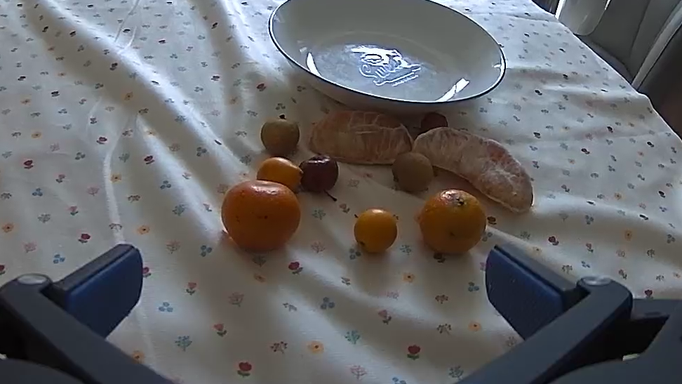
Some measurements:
[request] Between the dark red plum and the large mandarin, which is further from where the shot was taken?
[reply] the dark red plum
[request] Let me know whether the large mandarin exceeds 0.033 m in width. True or false?
[reply] true
[request] Before the grasp: does the small kumquat fit within a 0.05 m grip aperture? True or false?
[reply] true
